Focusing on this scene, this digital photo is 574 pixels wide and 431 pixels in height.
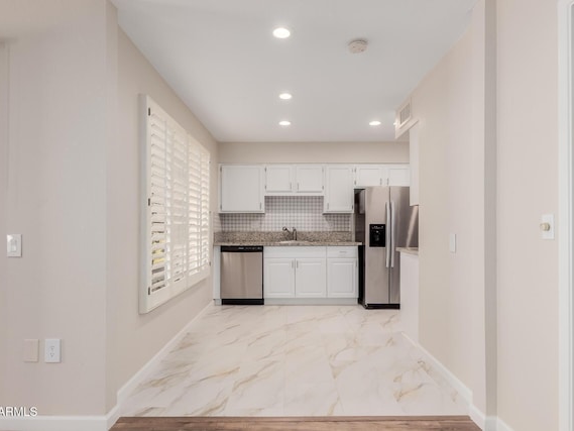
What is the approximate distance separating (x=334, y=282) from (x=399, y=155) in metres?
2.13

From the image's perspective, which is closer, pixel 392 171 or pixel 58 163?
pixel 58 163

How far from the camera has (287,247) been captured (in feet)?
18.3

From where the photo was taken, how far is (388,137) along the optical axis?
558 centimetres

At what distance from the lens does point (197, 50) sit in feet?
9.38

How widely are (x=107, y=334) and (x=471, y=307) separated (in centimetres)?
213

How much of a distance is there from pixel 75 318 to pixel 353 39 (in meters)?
2.44

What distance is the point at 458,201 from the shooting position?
261cm

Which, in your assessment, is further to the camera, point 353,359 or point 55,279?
point 353,359

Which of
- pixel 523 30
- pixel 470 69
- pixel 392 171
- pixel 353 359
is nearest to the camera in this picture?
pixel 523 30

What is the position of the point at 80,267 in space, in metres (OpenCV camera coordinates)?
(-1.12, 0.29, 2.14)

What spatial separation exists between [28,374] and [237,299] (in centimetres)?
353

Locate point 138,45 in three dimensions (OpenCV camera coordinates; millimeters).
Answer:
(-1051, -1202, 2786)

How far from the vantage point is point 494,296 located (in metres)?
2.11

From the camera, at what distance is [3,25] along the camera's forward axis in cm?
215

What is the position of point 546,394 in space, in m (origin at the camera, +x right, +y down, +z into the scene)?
(1.14, 0.78, 1.72)

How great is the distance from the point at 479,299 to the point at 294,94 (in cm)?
250

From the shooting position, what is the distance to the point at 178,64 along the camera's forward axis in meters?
3.09

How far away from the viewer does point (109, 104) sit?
7.17ft

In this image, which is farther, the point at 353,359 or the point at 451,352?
the point at 353,359

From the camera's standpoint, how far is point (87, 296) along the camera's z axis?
83.9 inches

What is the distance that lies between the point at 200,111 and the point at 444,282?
10.0ft

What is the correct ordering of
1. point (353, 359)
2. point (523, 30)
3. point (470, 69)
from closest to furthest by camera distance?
point (523, 30), point (470, 69), point (353, 359)
